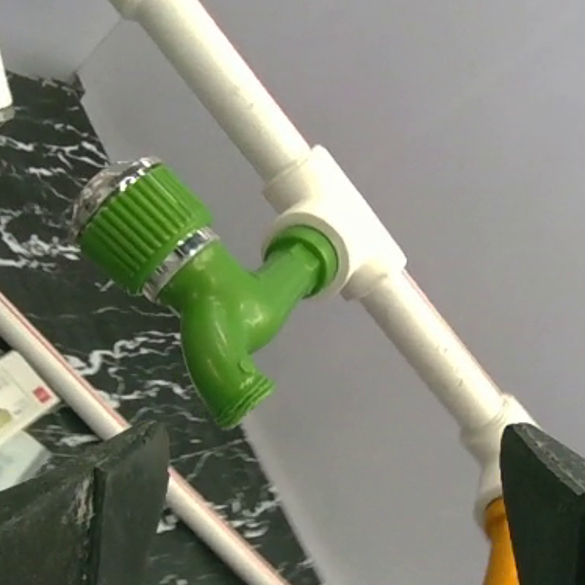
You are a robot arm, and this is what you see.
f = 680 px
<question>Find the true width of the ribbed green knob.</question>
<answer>36 mm</answer>
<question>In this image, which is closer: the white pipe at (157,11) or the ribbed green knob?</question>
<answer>the ribbed green knob</answer>
